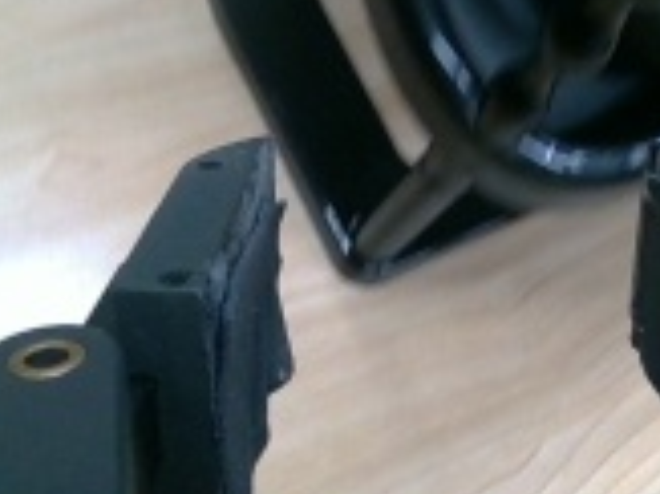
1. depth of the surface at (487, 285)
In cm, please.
32.6 cm.
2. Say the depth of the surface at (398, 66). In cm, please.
21.5 cm.
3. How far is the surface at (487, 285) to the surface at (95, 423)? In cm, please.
27.1 cm.
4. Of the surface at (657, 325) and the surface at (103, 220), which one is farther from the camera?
The surface at (103, 220).
